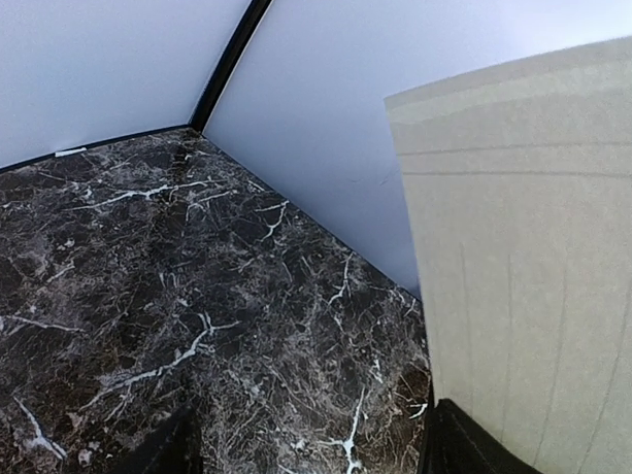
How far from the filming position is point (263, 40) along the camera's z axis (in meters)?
0.717

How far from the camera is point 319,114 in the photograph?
29.10 inches

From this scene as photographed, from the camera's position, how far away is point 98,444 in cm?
23.2

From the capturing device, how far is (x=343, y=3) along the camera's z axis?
24.85 inches

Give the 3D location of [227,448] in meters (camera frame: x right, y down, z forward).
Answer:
(-0.087, 0.210, 0.301)

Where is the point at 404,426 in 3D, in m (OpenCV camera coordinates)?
(0.126, 0.267, 0.443)

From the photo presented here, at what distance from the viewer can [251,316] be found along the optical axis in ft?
1.492

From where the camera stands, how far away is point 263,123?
2.590 ft

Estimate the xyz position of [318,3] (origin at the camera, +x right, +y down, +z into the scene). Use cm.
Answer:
(0.7, -50.0, 64.7)

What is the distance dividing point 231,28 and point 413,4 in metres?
0.397

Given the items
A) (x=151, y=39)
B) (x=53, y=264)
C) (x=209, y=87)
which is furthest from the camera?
(x=209, y=87)

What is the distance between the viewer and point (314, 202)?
2.677ft

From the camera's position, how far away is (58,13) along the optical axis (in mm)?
313

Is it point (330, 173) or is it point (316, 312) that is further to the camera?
point (330, 173)

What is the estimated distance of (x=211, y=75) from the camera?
753 mm

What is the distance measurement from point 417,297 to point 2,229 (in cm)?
78.7

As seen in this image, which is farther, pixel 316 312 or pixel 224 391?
pixel 316 312

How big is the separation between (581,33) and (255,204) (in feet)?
2.482

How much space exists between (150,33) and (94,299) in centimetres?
45.2

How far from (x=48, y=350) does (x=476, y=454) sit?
361 mm

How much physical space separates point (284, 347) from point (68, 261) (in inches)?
11.51

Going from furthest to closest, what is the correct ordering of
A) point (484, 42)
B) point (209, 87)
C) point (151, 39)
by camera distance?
point (209, 87), point (484, 42), point (151, 39)

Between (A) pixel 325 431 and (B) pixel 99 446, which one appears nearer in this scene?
(B) pixel 99 446
